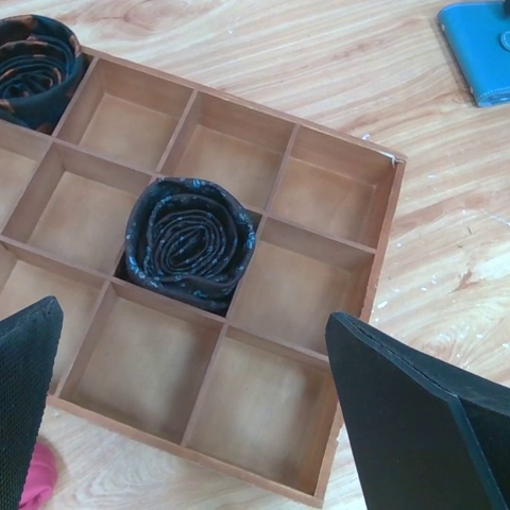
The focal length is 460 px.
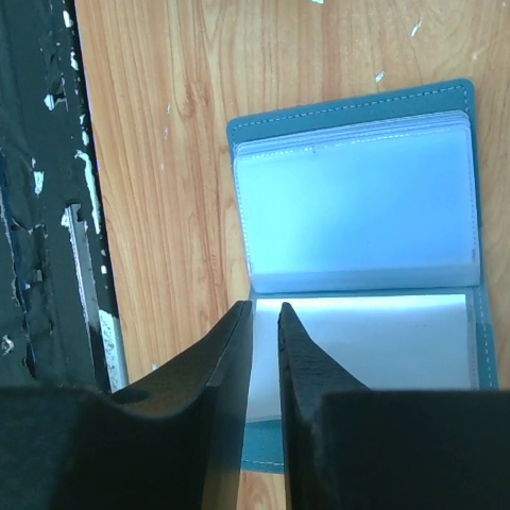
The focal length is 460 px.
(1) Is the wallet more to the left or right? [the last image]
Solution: right
